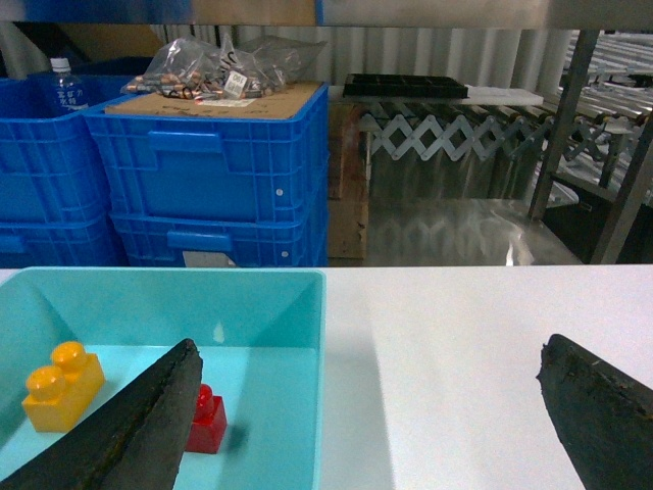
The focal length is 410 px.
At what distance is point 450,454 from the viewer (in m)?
0.362

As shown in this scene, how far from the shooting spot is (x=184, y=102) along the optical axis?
2.370ft

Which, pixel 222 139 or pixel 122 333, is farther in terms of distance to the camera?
pixel 222 139

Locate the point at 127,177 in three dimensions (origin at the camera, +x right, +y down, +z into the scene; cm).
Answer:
(-31.2, -12.0, 62.5)

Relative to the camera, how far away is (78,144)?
1.946ft

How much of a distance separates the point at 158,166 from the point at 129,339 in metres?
0.276

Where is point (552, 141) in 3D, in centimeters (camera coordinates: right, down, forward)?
(67.9, -35.1, 125.5)

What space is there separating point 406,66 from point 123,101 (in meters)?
1.610

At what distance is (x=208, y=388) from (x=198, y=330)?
12.2 cm

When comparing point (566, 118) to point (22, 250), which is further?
point (566, 118)

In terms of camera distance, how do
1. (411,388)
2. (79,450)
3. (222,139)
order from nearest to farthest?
(79,450), (411,388), (222,139)

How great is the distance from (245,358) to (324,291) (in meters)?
0.129

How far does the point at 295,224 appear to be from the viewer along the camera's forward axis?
636mm

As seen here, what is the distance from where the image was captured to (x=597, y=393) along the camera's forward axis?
8.2cm

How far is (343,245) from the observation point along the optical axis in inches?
44.29

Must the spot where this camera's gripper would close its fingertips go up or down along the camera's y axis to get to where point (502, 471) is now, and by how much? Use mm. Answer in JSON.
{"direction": "down", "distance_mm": 161}

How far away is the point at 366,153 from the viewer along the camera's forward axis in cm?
142.9

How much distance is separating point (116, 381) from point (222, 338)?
4.32 inches

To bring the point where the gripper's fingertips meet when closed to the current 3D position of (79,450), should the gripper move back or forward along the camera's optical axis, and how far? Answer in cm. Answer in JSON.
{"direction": "back", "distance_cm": 3.6}

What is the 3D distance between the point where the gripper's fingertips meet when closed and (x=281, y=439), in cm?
29.9

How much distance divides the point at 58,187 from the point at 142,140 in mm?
143

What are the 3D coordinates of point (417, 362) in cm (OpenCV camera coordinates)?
(9.5, 12.0, 45.6)

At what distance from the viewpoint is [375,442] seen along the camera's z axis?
370 mm

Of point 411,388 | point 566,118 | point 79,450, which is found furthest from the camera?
point 566,118

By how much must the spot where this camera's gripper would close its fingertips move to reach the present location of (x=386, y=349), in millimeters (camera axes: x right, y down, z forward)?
(53, 85, 370)

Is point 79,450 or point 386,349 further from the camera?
point 386,349

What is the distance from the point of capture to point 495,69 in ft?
6.489
